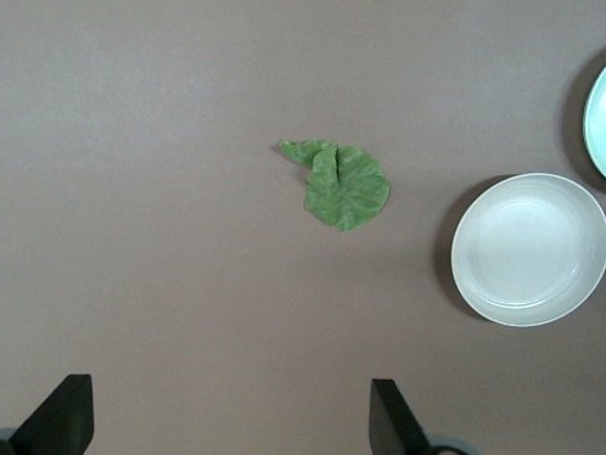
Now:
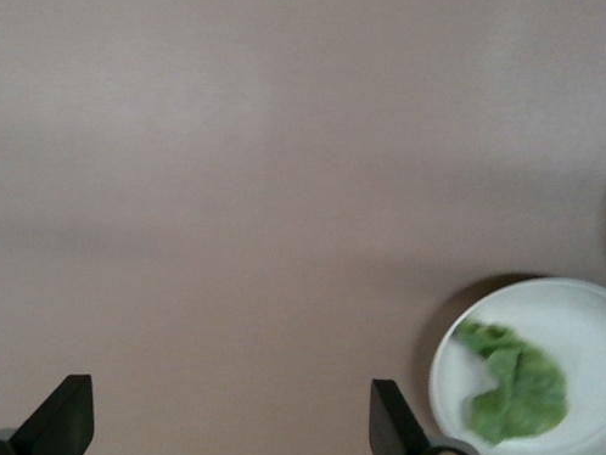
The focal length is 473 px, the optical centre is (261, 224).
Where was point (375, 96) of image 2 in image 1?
[388, 54]
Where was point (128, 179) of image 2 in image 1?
[201, 135]
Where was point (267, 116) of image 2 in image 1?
[308, 75]
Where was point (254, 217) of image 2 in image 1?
[304, 154]
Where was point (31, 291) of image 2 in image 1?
[122, 238]
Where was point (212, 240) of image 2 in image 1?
[272, 177]
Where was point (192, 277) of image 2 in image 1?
[258, 209]
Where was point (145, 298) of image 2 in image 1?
[220, 231]
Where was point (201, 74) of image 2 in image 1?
[255, 47]
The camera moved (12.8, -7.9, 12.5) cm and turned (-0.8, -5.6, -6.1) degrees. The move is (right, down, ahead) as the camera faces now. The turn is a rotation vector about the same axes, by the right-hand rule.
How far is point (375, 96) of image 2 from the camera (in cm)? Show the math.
Match in image 1: (388, 54)
Lens distortion: small
Without the rotation = (388, 54) rotated by (0.8, 5.6, 6.1) degrees = (458, 58)
Parallax in x = 458 - 375 = 83 px
Pixels from centre = 458 - 261 = 197 px
Depth = (focal length * move right - pixels from centre * move ahead) / parallax = (473 * 12.8 - 197 * 12.5) / 83 = (6054.4 - 2462.5) / 83 = 3591.9 / 83 = 43.3 cm
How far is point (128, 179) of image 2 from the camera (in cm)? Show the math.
Match in image 1: (201, 135)
Lens distortion: small
Without the rotation = (201, 135) rotated by (0.8, 5.6, 6.1) degrees = (257, 125)
Parallax in x = 257 - 128 = 129 px
Pixels from centre = 257 - 261 = -4 px
Depth = (focal length * move right - pixels from centre * move ahead) / parallax = (473 * 12.8 - (-4) * 12.5) / 129 = (6054.4 - (-50)) / 129 = 6104.4 / 129 = 47.3 cm
